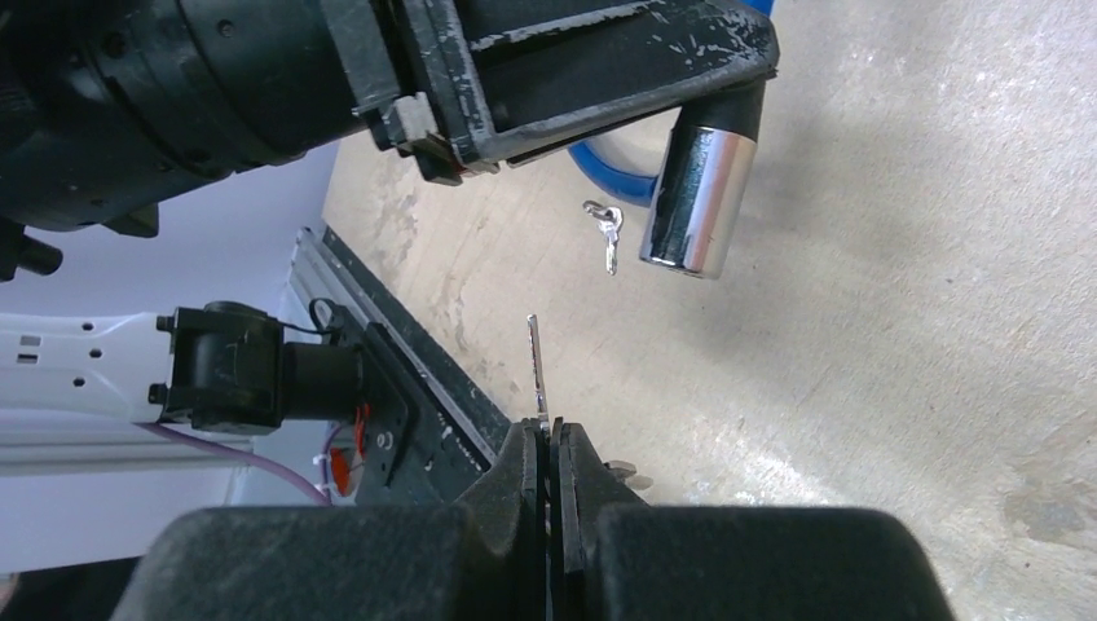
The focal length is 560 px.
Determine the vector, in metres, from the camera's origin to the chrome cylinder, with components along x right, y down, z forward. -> (0.040, -0.043, 0.149)
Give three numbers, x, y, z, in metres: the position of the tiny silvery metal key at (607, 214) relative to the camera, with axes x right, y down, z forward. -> (0.025, -0.053, 0.286)
